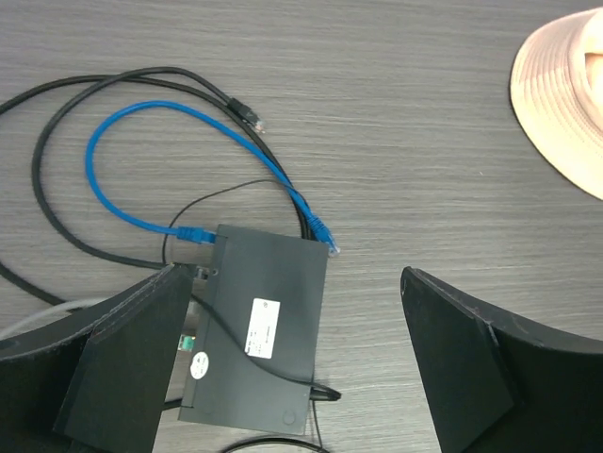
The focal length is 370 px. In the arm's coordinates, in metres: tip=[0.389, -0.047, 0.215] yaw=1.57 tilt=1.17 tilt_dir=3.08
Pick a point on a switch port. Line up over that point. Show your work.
Switch port: pixel (214, 241)
Spot straight below the gripper: (270, 307)
Gap right in the picture ≈ -0.050 m
Gap up in the picture ≈ 0.058 m
Picture right, in the arm's axes = (cos(yaw), sin(yaw)) = (cos(1.57), sin(1.57)) = (0.001, 1.000)
Picture up, in the arm's axes = (-sin(yaw), cos(yaw)) = (-1.000, 0.001)
Move = gap right · picture right + gap up · picture up = -0.050 · (0.001, 1.000) + 0.058 · (-1.000, 0.001) = (-0.058, -0.050) m
Target = tip + move = (0.389, -0.047) + (-0.058, -0.050) = (0.331, -0.097) m
Distance to move = √((-0.058)² + (-0.050)²) = 0.077 m
Lined up before the move (within 0.02 m)? 0.077 ≥ 0.02, so no
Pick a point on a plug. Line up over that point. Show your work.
Plug: pixel (195, 231)
Spot straight below the gripper: (270, 307)
Gap right in the picture ≈ -0.067 m
Gap up in the picture ≈ 0.066 m
Picture right, in the arm's axes = (cos(yaw), sin(yaw)) = (cos(1.57), sin(1.57)) = (0.001, 1.000)
Picture up, in the arm's axes = (-sin(yaw), cos(yaw)) = (-1.000, 0.001)
Move = gap right · picture right + gap up · picture up = -0.067 · (0.001, 1.000) + 0.066 · (-1.000, 0.001) = (-0.066, -0.067) m
Target = tip + move = (0.389, -0.047) + (-0.066, -0.067) = (0.323, -0.114) m
Distance to move = √((-0.066)² + (-0.067)²) = 0.094 m
Lined up before the move (within 0.02 m)? 0.094 ≥ 0.02, so no
